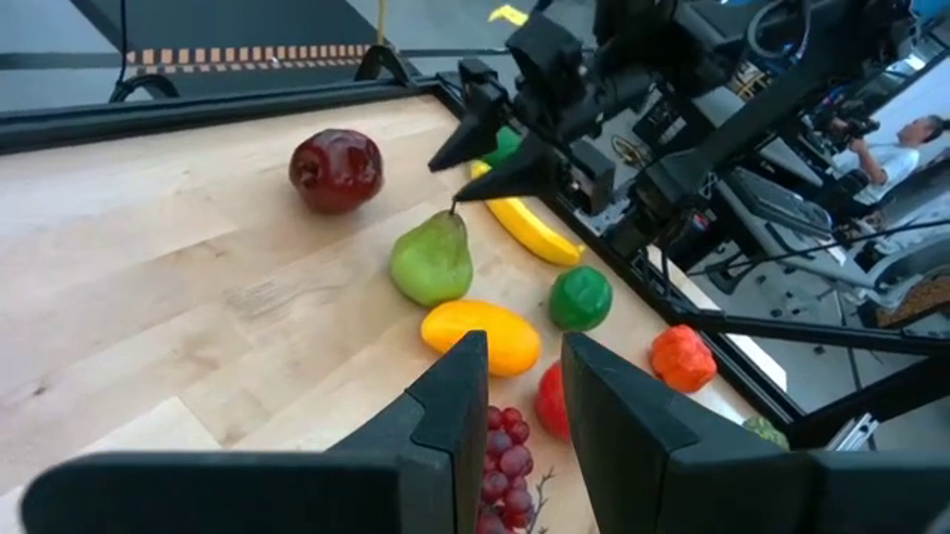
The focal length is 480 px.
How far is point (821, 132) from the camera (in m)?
3.36
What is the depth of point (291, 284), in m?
0.38
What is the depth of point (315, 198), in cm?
41.5
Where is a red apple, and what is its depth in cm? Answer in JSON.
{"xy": [334, 160], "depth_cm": 40.5}
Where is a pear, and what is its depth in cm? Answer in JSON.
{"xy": [431, 258], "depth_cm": 41.4}
